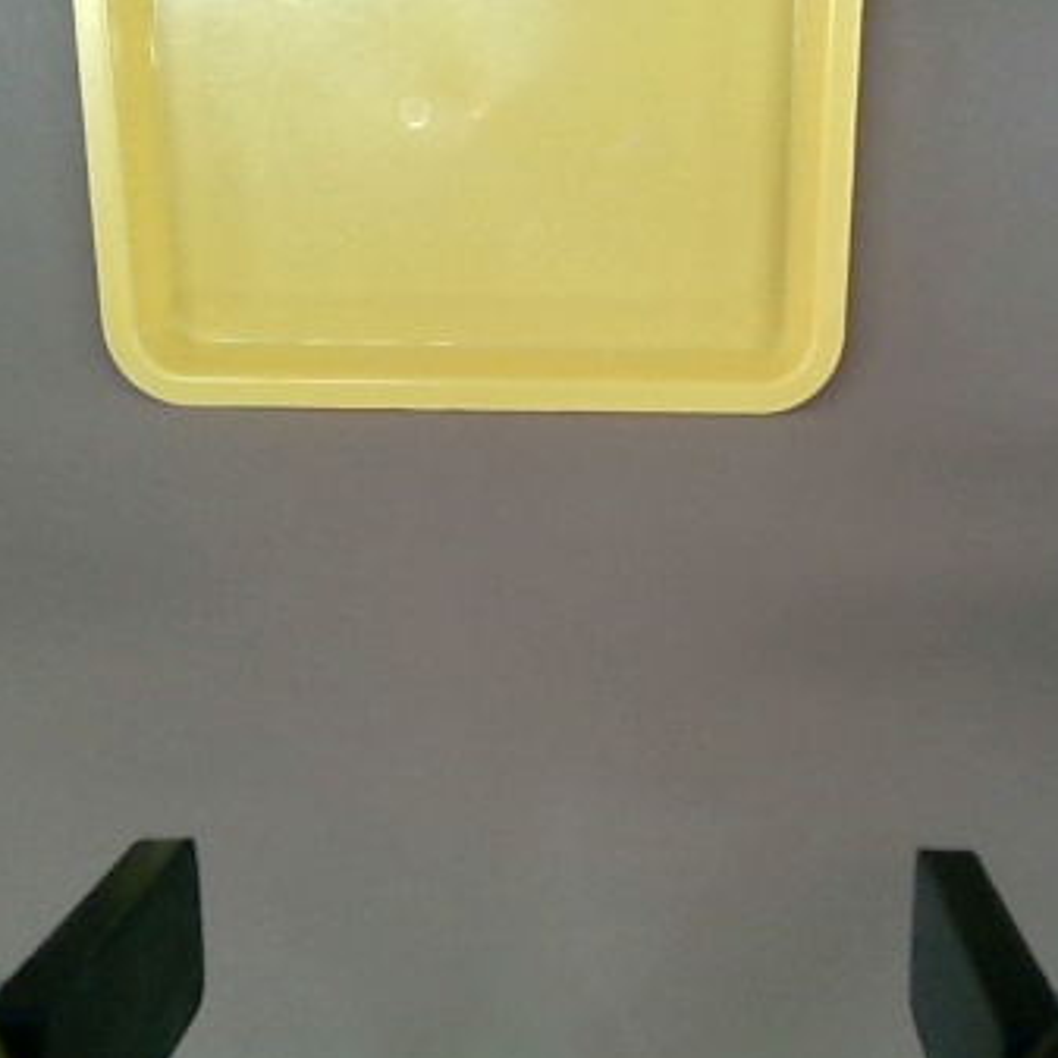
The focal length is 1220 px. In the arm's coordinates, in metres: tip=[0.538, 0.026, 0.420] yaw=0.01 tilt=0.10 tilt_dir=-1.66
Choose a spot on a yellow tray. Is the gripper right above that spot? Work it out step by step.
Yellow tray: pixel (472, 95)
Going straight down, the gripper lands at: (624, 368)
Error right in the picture ≈ -0.067 m
Error up in the picture ≈ 0.125 m
Picture right, in the arm's axes = (cos(yaw), sin(yaw)) = (cos(0.01), sin(0.01)) = (1.000, 0.010)
Picture up, in the arm's axes = (-sin(yaw), cos(yaw)) = (-0.010, 1.000)
Move = error right × picture right + error up × picture up = -0.067 × (1.000, 0.010) + 0.125 × (-0.010, 1.000) = (-0.068, 0.124) m
New position = tip + move = (0.538, 0.026) + (-0.068, 0.124) = (0.470, 0.150) m
Distance to move = √((-0.068)² + 0.124²) = 0.141 m
Lined up (within 0.02 m)? 0.141 ≥ 0.02, so no
